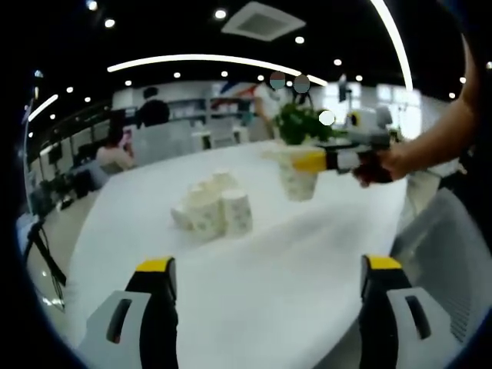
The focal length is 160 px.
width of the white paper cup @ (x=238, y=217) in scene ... 5 cm
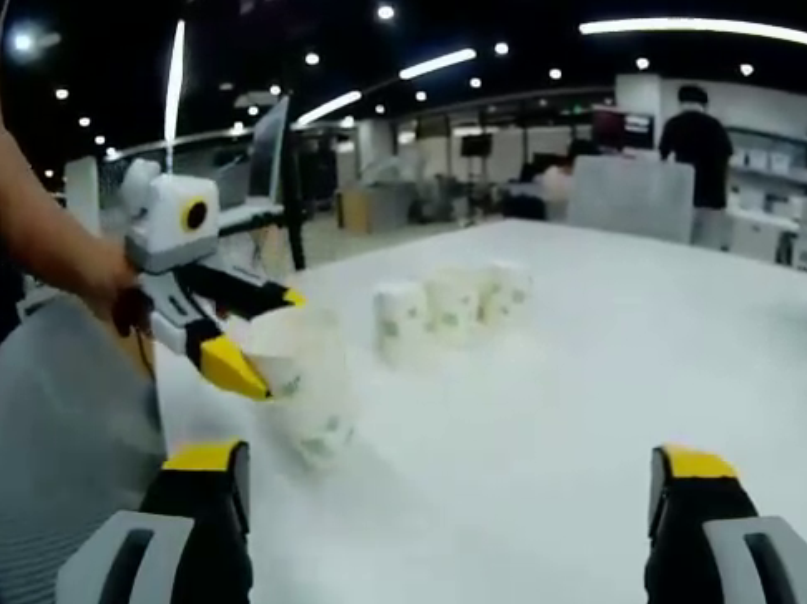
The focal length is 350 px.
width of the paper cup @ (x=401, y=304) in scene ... 6 cm
